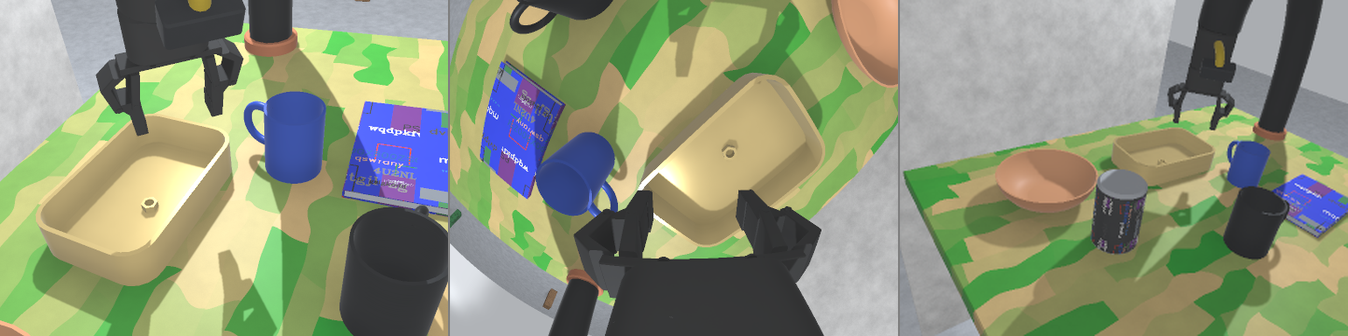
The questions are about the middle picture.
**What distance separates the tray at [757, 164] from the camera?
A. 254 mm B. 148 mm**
A

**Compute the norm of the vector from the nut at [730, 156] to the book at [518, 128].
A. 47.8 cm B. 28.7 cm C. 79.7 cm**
B

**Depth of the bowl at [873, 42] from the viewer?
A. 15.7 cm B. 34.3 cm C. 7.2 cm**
A

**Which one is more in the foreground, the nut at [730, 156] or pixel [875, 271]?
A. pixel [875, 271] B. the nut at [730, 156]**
B

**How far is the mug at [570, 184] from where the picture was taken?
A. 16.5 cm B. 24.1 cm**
B

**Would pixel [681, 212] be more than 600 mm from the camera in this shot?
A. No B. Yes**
A

